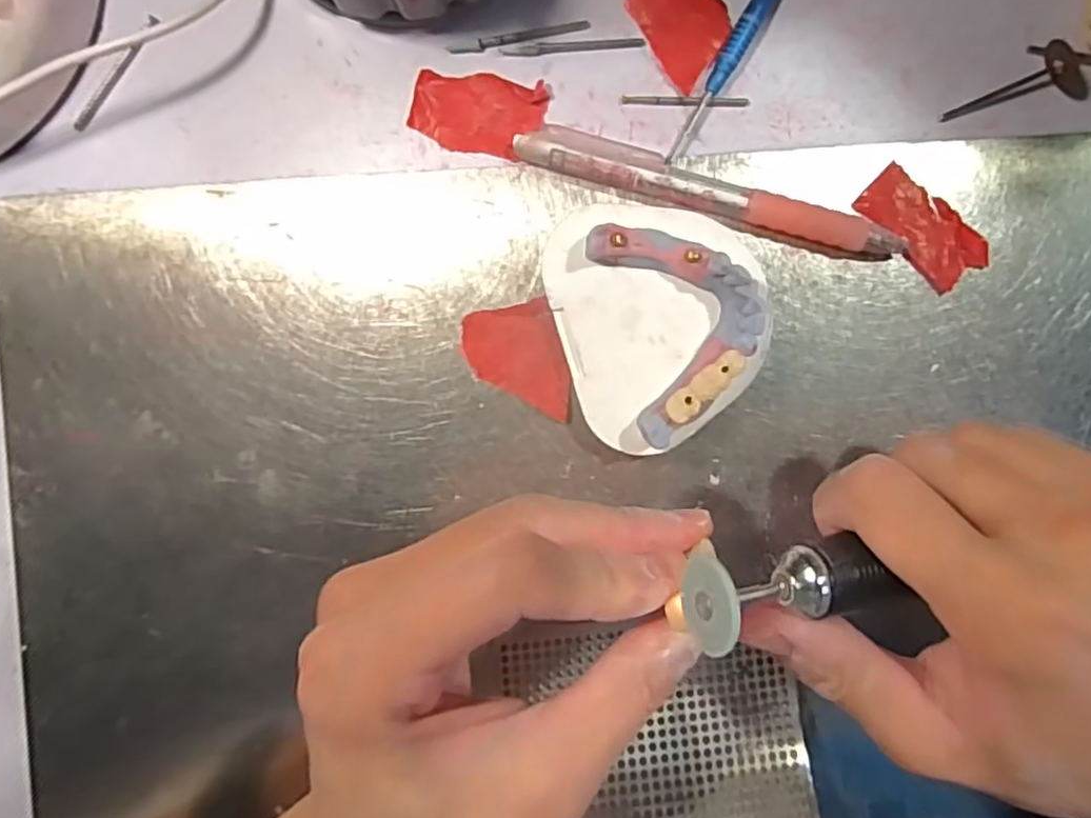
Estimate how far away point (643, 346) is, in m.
0.200
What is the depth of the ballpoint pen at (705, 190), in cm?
22.9
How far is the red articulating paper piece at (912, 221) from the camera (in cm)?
23.6
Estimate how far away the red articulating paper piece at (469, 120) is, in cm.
22.7
